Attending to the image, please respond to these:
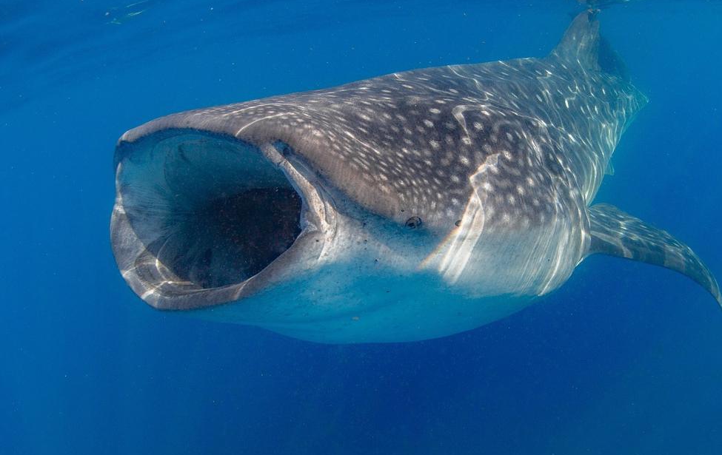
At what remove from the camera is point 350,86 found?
416cm

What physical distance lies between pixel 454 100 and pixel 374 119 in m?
1.08

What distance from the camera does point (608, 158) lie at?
7524mm

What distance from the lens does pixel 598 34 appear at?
1159cm

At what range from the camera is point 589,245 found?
16.0 ft

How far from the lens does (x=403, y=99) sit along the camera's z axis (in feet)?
11.4

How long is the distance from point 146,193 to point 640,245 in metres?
4.75

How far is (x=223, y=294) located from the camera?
2316 millimetres

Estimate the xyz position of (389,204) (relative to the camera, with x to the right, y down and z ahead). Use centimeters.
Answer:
(12, -10, 238)

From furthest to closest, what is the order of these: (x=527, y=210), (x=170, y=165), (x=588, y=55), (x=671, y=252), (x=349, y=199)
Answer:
1. (x=588, y=55)
2. (x=671, y=252)
3. (x=527, y=210)
4. (x=170, y=165)
5. (x=349, y=199)

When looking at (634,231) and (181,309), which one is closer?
(181,309)

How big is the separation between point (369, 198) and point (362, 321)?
38.7 inches

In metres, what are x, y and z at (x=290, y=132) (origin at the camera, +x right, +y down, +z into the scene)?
(-0.28, -0.39, 2.29)

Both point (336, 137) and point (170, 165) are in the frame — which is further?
point (170, 165)

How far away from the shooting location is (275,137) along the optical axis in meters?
2.27

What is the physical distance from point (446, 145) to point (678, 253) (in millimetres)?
4109

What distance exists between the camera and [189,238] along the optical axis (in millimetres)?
3269

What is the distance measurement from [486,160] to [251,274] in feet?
5.17

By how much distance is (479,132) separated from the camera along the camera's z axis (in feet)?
11.5

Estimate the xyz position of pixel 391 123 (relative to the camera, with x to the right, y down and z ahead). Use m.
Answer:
(0.17, -0.57, 3.05)

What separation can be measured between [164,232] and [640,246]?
461 cm

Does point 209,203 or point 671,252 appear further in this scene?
point 671,252

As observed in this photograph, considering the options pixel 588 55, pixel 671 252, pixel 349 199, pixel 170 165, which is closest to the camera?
pixel 349 199
